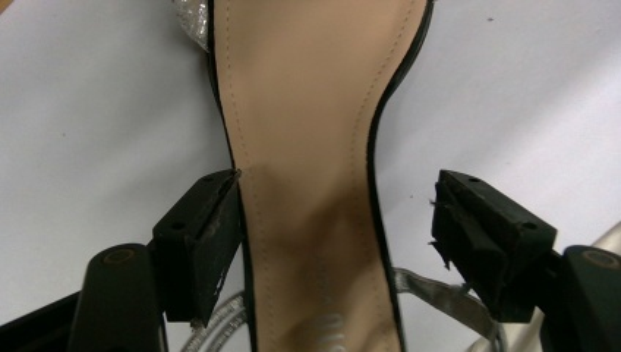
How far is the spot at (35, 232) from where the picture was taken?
0.133 m

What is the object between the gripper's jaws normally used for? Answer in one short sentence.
It is worn on the foot for walking.

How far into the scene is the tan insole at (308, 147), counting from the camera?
0.116 m

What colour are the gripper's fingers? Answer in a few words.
They are black.

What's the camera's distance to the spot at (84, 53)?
0.122 m

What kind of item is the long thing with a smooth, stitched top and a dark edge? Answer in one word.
Shoe

